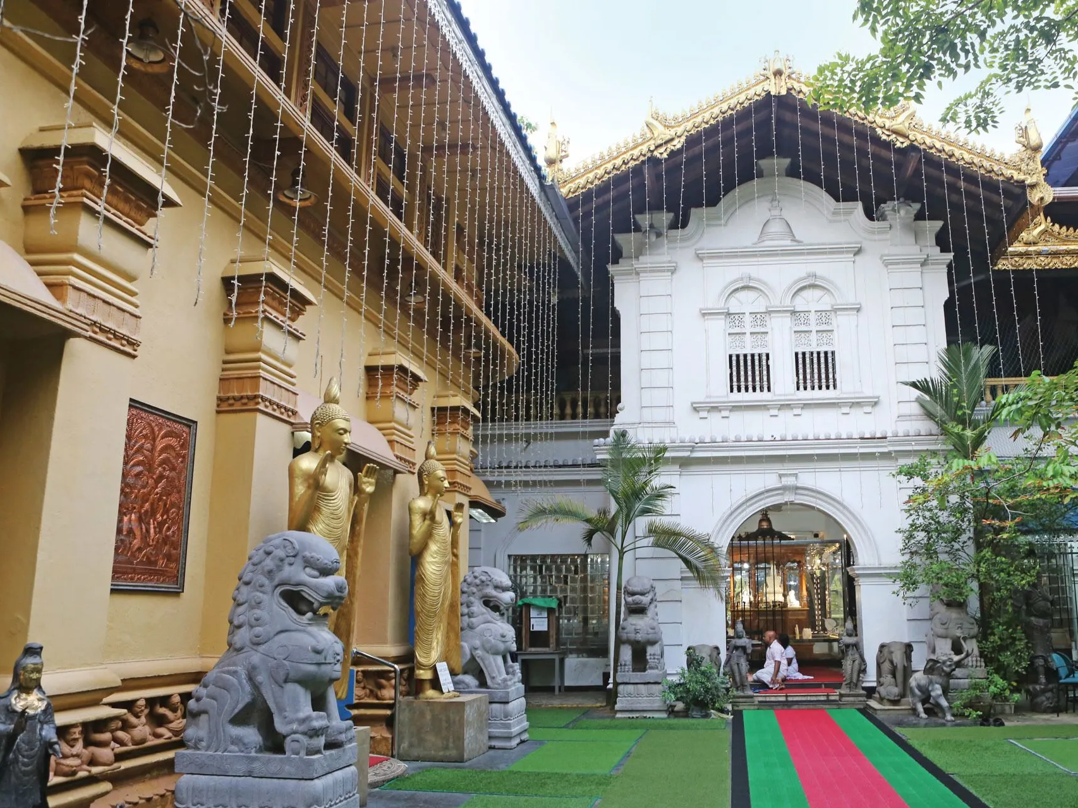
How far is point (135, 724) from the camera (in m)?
4.52
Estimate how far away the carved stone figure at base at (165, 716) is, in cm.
480.9
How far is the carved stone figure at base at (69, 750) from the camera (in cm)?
394.7
